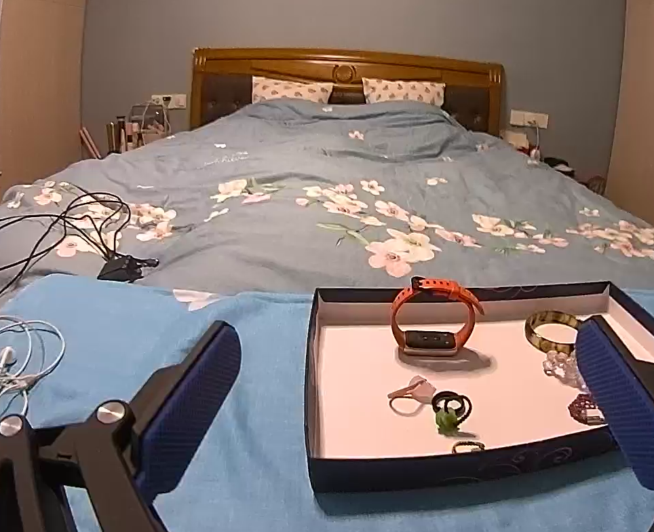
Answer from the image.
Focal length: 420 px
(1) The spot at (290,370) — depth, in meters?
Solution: Approximately 0.308 meters.
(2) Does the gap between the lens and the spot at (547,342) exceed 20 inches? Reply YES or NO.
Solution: NO.
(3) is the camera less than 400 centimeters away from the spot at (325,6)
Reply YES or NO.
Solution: YES.
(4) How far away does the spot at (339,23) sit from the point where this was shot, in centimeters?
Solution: Approximately 206.6 centimeters.
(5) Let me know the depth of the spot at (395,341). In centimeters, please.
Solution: Approximately 34.0 centimeters.
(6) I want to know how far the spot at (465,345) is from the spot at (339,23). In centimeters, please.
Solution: Approximately 224.1 centimeters.
